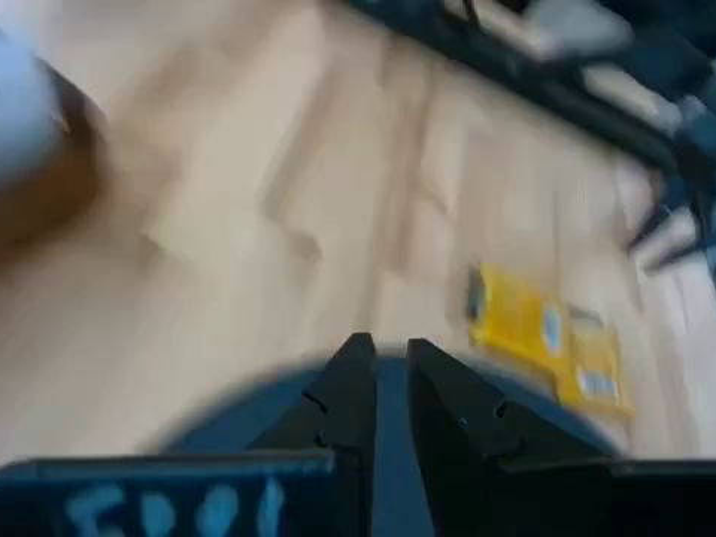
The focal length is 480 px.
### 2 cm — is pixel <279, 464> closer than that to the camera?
No.

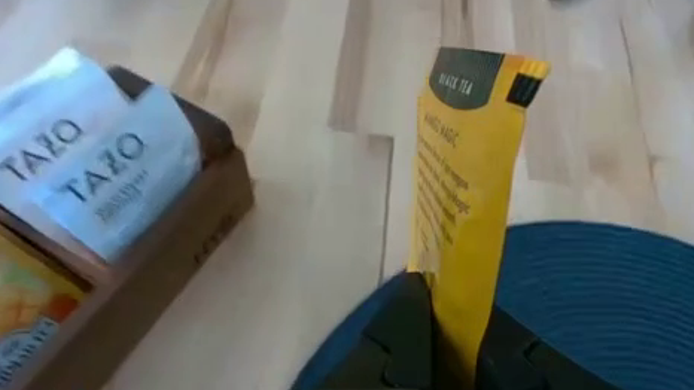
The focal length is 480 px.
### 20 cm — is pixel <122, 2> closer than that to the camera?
No.

